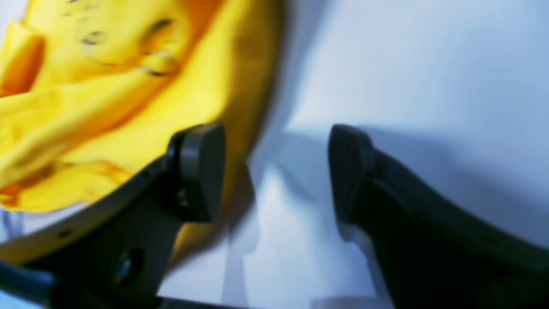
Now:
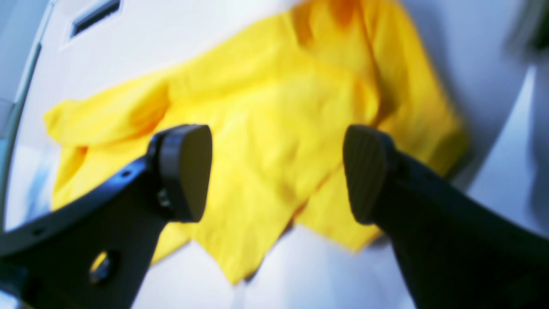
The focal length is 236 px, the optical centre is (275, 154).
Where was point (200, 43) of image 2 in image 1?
out of view
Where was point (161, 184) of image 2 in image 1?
on the gripper
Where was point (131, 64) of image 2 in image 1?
out of view
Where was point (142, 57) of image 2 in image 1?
out of view
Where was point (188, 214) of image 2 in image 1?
on the gripper
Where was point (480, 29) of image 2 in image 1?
out of view
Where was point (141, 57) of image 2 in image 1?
out of view
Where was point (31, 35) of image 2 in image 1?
out of view
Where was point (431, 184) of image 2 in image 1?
on the gripper
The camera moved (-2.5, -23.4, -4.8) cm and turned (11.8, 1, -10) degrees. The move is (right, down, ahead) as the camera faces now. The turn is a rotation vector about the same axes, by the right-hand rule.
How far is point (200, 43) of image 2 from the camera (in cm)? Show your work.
Match in image 1: out of view, so can't triangulate
Depth by eye ≈ 34.4 cm
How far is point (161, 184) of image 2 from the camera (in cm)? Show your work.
Match in image 1: it moves with the camera, so can't triangulate
Depth by eye ≈ 7.8 cm
